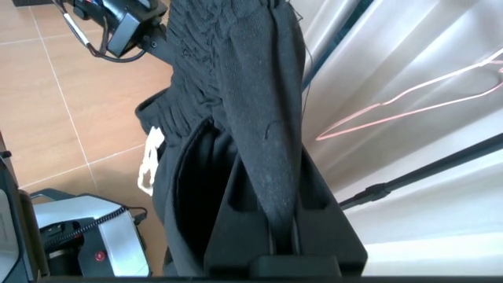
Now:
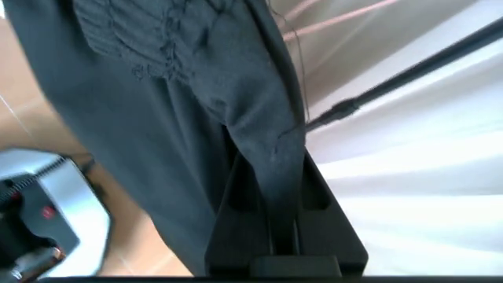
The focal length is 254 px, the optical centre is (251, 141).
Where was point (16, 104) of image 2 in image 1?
[93, 158]
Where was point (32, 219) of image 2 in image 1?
[86, 261]
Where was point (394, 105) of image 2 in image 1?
[425, 193]
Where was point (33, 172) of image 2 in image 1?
[97, 218]
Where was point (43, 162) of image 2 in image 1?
[106, 210]
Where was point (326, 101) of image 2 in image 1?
[357, 186]
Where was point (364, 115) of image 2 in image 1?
[396, 200]
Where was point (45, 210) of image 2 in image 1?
[98, 254]
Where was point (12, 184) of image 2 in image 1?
[78, 226]
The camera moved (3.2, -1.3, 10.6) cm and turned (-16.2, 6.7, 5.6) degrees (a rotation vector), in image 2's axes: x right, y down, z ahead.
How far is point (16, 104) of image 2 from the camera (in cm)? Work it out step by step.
Match in image 1: (93, 158)
Lens distortion: too large to triangulate
Depth by eye ≈ 96.1 cm
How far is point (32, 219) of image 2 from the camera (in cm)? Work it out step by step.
Match in image 1: (86, 261)
Lens distortion: too large to triangulate
Depth by eye ≈ 71.8 cm
